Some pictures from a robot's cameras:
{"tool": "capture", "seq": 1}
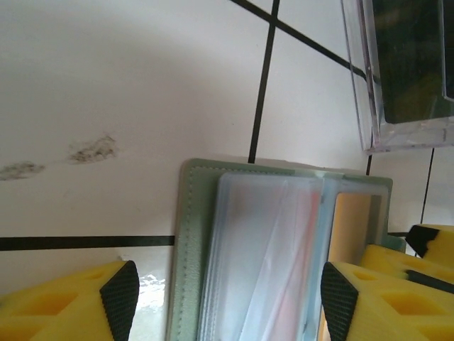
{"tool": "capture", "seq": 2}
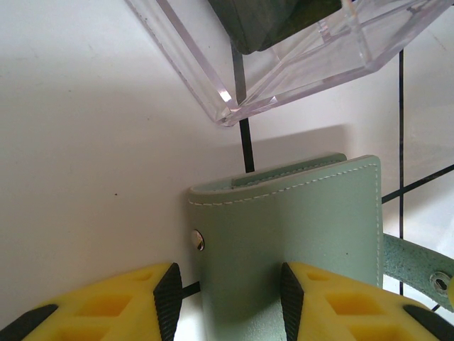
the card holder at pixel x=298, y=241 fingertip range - 26 millimeters
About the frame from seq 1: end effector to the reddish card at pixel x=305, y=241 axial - 49 millimeters
